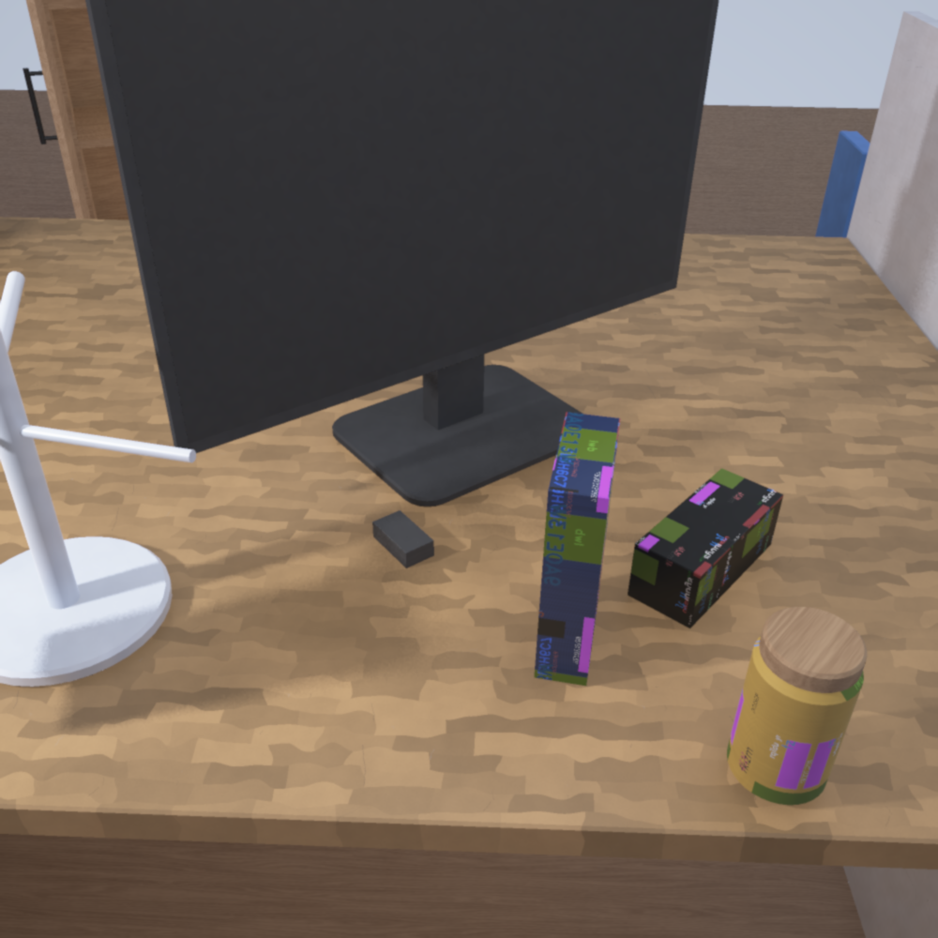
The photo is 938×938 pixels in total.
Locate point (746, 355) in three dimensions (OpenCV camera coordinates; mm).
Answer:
(314, -129, 1068)

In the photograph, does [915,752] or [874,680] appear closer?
[915,752]

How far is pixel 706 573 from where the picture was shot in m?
0.684

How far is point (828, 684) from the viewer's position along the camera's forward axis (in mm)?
517

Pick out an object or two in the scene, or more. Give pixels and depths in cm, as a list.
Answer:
- box (703, 547): 70.2 cm
- block (403, 538): 76.4 cm

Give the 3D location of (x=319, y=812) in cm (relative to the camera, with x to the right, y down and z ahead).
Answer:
(-9.1, 20.9, 57.3)

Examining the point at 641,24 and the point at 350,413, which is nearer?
the point at 641,24

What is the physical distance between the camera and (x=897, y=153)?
1216 millimetres

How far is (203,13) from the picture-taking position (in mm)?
593

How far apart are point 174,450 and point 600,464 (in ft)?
0.867

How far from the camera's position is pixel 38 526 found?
652 millimetres

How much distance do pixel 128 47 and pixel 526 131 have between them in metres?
0.337

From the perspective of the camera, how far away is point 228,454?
0.890 m

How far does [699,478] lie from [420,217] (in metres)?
0.345

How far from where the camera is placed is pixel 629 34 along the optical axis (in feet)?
2.661

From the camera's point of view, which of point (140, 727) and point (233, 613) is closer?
point (140, 727)

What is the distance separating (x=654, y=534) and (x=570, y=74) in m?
0.393

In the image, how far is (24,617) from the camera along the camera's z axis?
0.688 m
